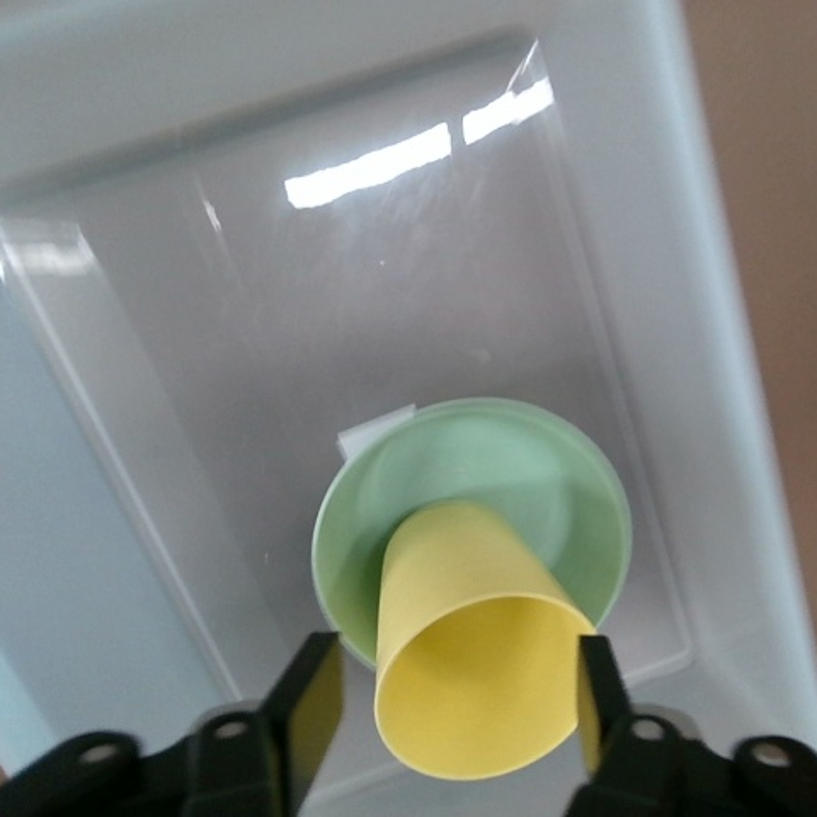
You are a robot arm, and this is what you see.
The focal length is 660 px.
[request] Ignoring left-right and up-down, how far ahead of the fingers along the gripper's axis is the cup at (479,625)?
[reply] about 83 mm
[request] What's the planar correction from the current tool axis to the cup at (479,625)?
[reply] right 2 mm and down 25 mm
